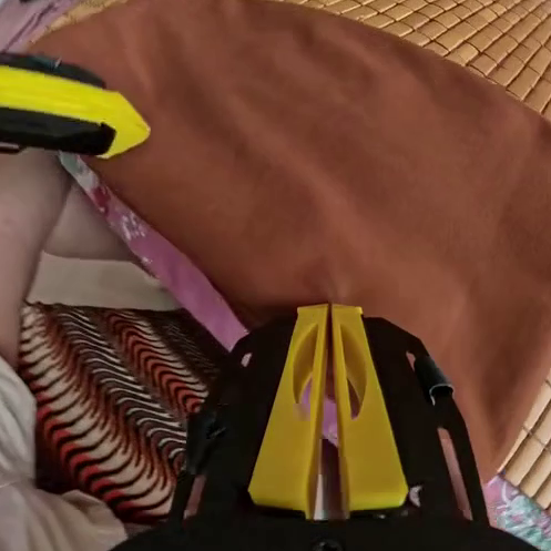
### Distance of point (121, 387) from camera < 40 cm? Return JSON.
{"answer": true}

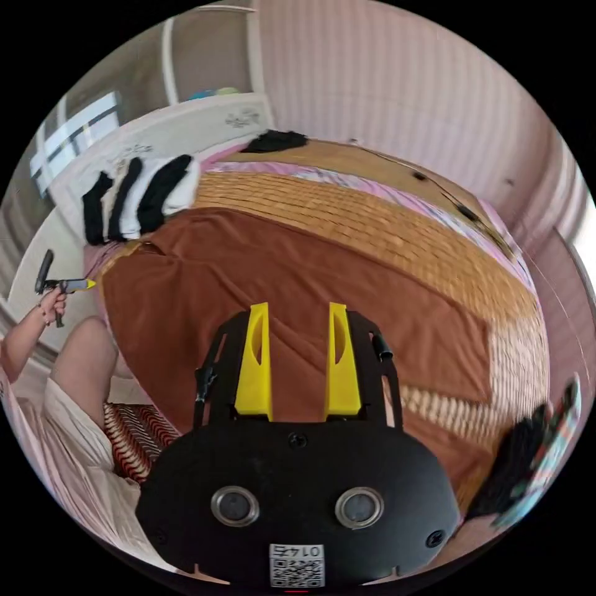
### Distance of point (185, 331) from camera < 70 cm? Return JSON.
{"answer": true}

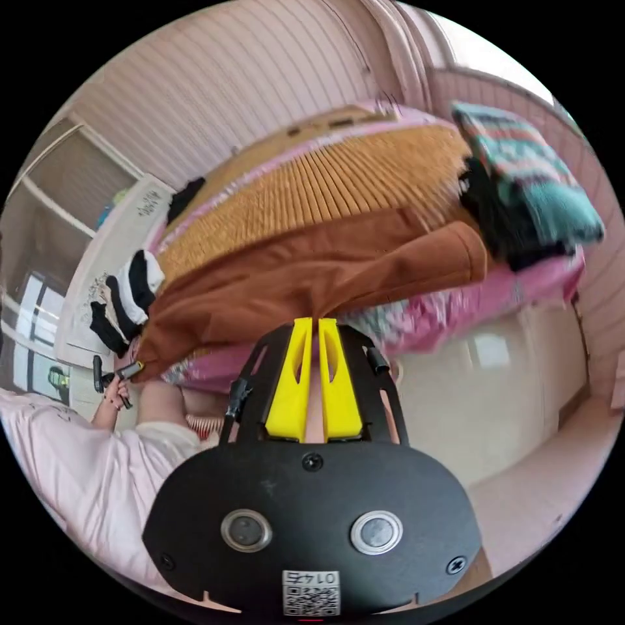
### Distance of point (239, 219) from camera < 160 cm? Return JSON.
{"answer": true}

